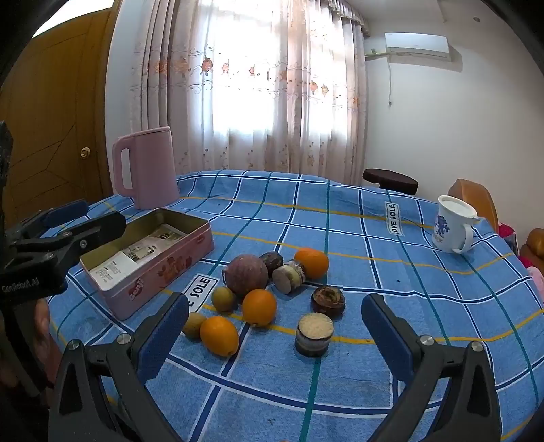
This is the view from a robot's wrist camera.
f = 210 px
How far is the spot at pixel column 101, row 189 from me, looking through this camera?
about 85.9 centimetres
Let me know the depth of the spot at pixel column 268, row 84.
about 121.9 centimetres
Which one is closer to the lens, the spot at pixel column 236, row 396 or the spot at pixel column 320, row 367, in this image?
the spot at pixel column 236, row 396
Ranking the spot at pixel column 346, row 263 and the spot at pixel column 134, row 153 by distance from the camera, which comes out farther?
the spot at pixel column 134, row 153
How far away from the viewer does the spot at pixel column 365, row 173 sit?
about 194.4 centimetres
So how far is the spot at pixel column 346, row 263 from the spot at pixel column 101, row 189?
about 125.3 centimetres
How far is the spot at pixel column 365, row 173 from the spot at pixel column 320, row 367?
about 213.4 centimetres
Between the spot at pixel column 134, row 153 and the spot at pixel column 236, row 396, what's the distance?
about 55.6 centimetres
